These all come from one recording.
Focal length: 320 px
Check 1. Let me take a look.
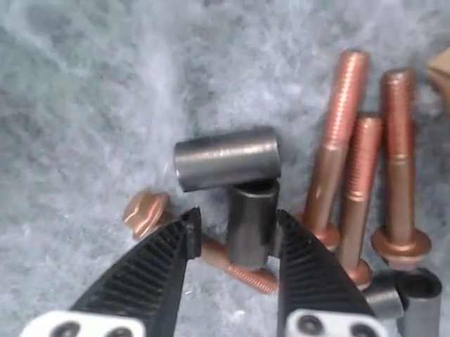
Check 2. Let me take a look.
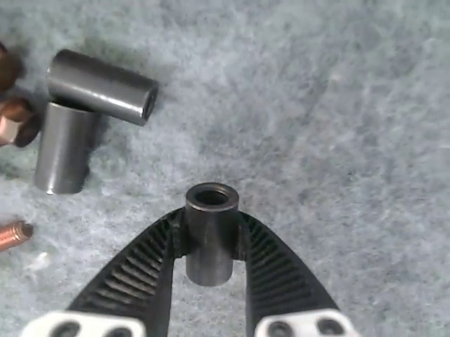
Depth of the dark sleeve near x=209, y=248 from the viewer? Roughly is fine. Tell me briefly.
Estimated at 11 cm.
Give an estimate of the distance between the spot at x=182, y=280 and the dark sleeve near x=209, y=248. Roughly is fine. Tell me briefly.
Around 5 cm.
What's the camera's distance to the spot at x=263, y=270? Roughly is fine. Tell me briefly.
Close to 10 cm.
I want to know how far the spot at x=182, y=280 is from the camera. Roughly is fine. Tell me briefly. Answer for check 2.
Roughly 15 cm.
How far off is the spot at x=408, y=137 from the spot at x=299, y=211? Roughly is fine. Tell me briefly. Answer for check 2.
~5 cm
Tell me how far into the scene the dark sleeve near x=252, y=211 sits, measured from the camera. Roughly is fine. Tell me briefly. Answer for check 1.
The camera is 13 cm from the dark sleeve near x=252, y=211.
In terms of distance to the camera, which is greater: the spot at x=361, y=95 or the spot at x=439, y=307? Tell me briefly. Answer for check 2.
That's the spot at x=439, y=307.
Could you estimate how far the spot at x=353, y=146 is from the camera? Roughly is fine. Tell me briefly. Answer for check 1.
The spot at x=353, y=146 sits about 13 cm away.
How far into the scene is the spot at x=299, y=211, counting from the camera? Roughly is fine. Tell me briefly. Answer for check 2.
14 cm from the camera.
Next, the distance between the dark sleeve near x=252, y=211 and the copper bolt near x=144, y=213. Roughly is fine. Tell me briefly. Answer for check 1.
That's roughly 5 cm.
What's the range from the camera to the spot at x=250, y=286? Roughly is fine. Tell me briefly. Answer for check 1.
16 cm from the camera.
